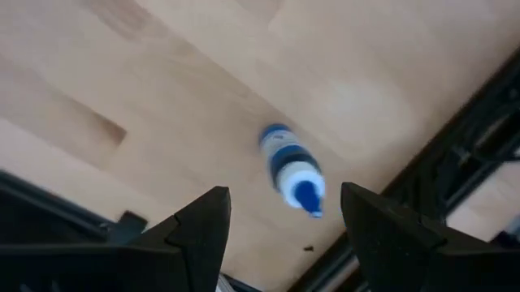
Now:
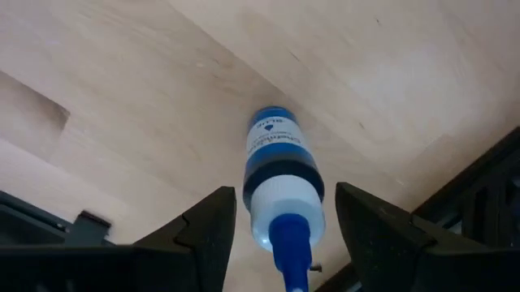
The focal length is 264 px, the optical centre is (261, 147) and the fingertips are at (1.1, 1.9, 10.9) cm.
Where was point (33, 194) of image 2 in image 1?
[85, 198]
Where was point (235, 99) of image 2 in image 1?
[251, 118]
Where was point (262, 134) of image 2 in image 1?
[277, 140]
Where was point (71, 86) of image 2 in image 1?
[132, 113]
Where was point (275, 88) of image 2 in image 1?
[278, 111]
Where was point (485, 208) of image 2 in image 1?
[420, 188]
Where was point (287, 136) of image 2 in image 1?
[294, 142]
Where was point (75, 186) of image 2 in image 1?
[121, 191]
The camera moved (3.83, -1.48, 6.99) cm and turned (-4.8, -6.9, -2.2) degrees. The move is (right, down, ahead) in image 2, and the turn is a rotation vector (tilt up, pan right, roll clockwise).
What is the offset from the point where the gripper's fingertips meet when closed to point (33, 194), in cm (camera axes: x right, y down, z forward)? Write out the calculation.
Same point in image 1: (85, 198)
Lens distortion: small
With the camera's turn undone = (85, 198) rotated by (4.8, 6.9, 2.2) degrees = (128, 167)
Shift in x = 128 − 33 = 95 px
Pixels from centre = 128 − 261 = -133 px
Depth = (focal length × move right − pixels from centre × move ahead) / shift = (264 × 3.83 − (-133) × 6.99) / 95 = (1011.12 − (-929.67)) / 95 = 1940.79 / 95 = 20.4 cm
Right of the camera ≈ -17.9 cm
Down from the camera ≈ 3.7 cm
From the fingertips = (right, down, depth) − fingertips = (-17.9, 3.7, 20.4) − (1.1, 1.9, 10.9) = (-19.0, 1.8, 9.5) cm
If I closed now, would that point be between the fingertips? no
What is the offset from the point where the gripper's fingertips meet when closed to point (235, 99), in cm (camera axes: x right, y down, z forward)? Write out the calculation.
Same point in image 1: (251, 118)
Lens distortion: small
With the camera's turn undone = (251, 118) rotated by (4.8, 6.9, 2.2) degrees = (285, 95)
Shift in x = 285 − 235 = 50 px
Pixels from centre = 285 − 261 = 24 px
Depth = (focal length × move right − pixels from centre × move ahead) / shift = (264 × 3.83 − 24 × 6.99) / 50 = (1011.12 − 167.76) / 50 = 843.36 / 50 = 16.9 cm
Right of the camera = (x − centre x) × depth / focal length = (235 − 261) × 16.9 / 264 = -1.7 cm
Down from the camera = (y − centre y) × depth / focal length = (99 − 147) × 16.9 / 264 = -3.1 cm
From the fingertips = (right, down, depth) − fingertips = (-1.7, -3.1, 16.9) − (1.1, 1.9, 10.9) = (-2.8, -5.0, 6.0) cm
If I closed now, would that point be between the fingertips? no
